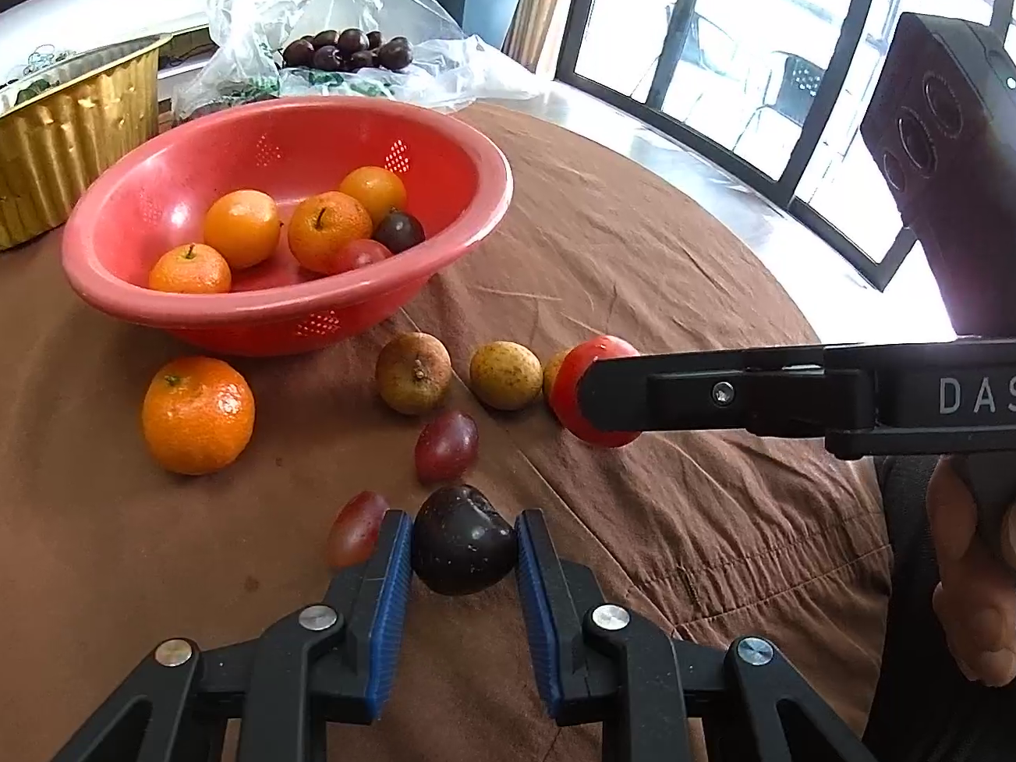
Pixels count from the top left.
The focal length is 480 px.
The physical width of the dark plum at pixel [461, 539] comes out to 26 millimeters.
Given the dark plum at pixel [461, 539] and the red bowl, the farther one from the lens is the red bowl.
